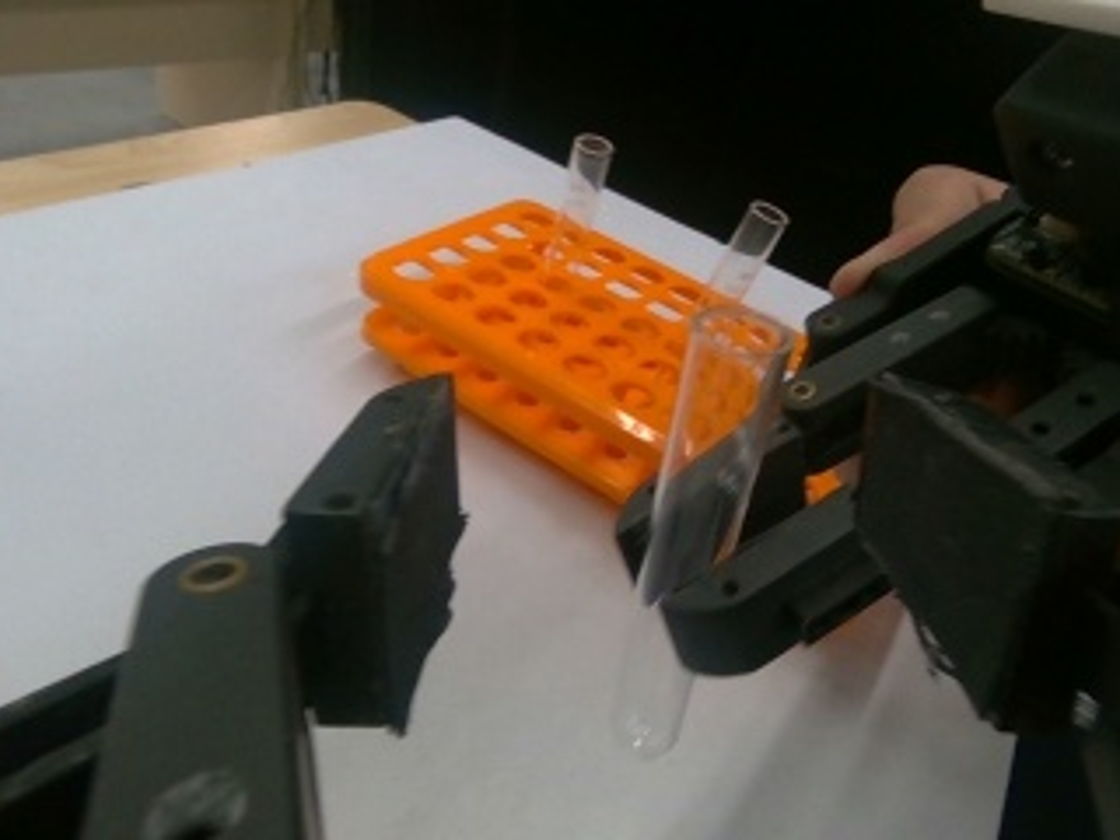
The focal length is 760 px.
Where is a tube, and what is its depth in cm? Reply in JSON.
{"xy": [726, 411], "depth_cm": 10.4}
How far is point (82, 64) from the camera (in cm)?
143.2
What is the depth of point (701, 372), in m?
0.10
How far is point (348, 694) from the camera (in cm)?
7.8
